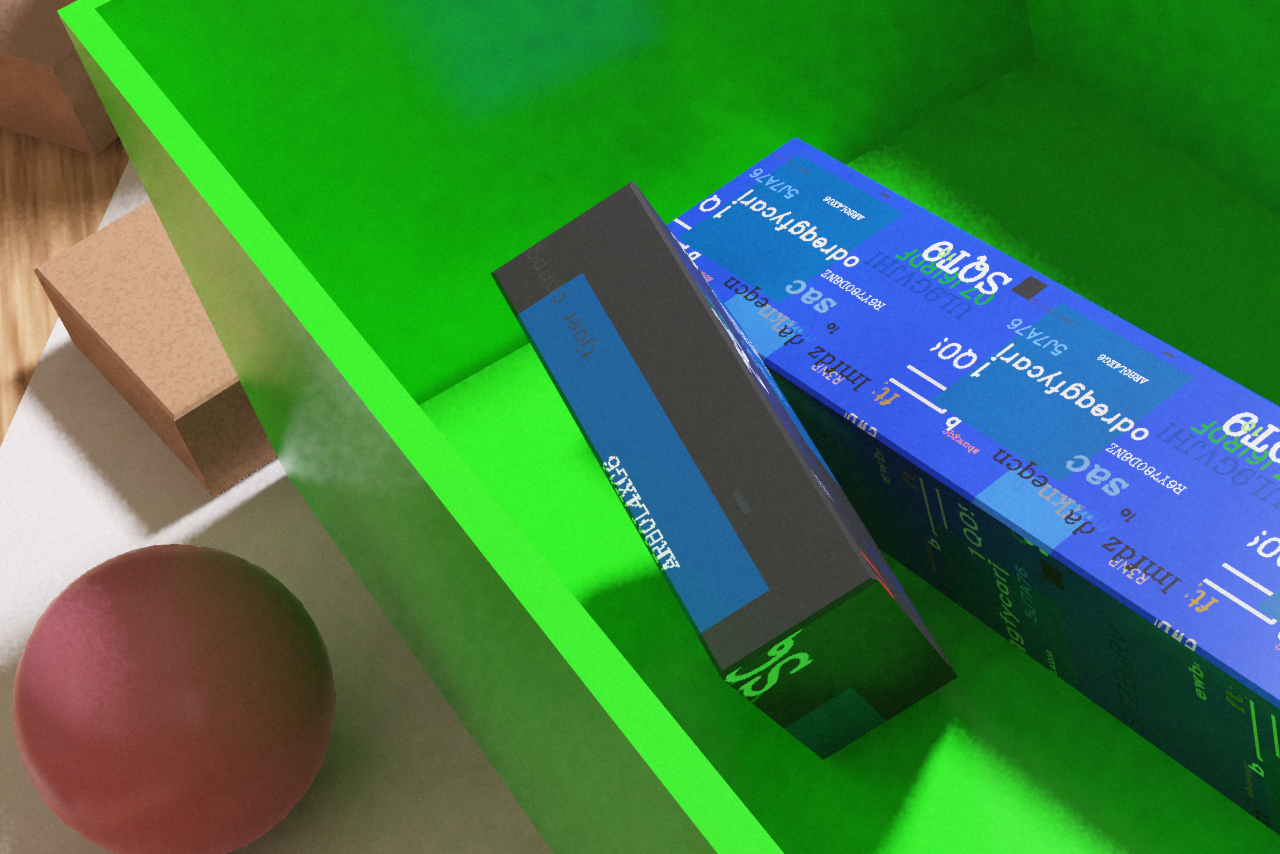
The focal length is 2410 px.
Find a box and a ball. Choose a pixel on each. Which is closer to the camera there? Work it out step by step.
Box: at (721, 477), depth ≈ 36.4 cm
Ball: at (173, 702), depth ≈ 40.4 cm
Compare the depths: 36.4 < 40.4
Closer to the camera: box
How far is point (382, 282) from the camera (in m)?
0.494
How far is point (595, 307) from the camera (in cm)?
37.9
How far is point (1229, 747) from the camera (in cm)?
37.9
